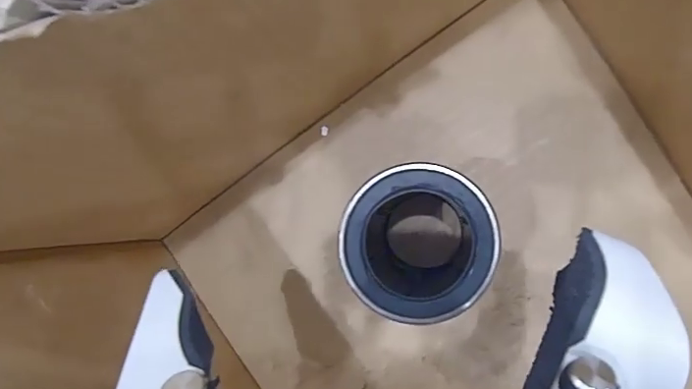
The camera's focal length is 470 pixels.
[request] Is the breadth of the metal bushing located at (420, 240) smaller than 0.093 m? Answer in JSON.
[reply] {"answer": true}
